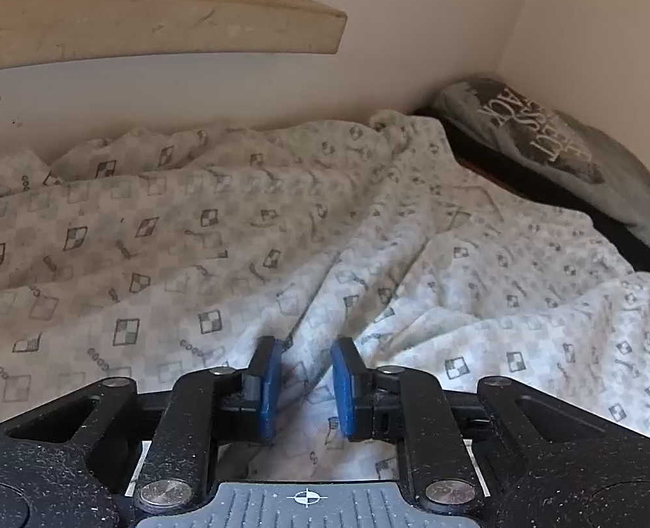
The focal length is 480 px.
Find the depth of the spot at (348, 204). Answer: Its depth is about 274 mm.
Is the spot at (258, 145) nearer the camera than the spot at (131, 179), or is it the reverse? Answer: Pretty sure it's the spot at (131, 179).
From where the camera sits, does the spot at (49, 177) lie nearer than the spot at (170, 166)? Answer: yes
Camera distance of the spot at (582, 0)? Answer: About 584 mm.
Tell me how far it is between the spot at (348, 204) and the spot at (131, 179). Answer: That's roughly 127 mm.
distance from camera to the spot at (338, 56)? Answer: Maybe 334 mm.
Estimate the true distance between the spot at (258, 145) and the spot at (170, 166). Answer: ~61 mm
